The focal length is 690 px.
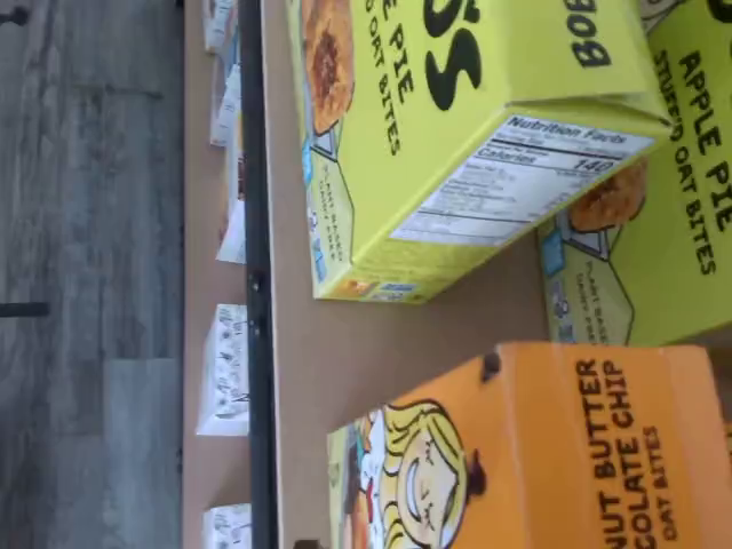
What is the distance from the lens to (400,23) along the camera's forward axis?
19.8 cm

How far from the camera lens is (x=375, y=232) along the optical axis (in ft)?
0.721

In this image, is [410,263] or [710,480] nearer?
[710,480]

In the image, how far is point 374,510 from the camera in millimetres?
199

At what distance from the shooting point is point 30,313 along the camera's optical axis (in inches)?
36.33

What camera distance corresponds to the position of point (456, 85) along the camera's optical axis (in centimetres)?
17.1

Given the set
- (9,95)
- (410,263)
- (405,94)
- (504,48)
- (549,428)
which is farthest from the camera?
(9,95)

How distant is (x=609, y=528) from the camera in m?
0.124

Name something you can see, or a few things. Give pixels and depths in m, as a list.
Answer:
- orange box [538,451]: 0.125 m
- green box [458,125]: 0.171 m

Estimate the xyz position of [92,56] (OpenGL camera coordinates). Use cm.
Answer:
(-43.7, 35.5, -107.1)

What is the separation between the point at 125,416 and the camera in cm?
91.2

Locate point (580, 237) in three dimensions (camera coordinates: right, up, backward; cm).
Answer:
(8.6, 2.1, -29.0)

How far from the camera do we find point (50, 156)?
100.1 centimetres

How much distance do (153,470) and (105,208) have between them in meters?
0.378

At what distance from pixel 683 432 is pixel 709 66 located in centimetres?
14.9

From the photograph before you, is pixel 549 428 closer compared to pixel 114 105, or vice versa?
pixel 549 428

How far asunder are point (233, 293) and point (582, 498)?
845 millimetres

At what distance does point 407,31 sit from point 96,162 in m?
0.929
